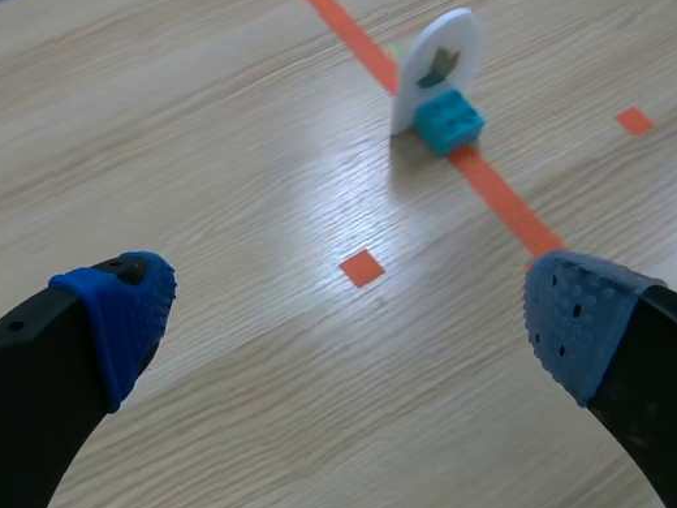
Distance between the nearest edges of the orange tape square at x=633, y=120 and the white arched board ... 0.105 meters
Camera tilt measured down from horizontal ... 62 degrees
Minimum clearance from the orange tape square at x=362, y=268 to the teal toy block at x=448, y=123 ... 0.083 meters
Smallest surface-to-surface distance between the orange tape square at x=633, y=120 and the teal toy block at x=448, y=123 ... 0.098 meters
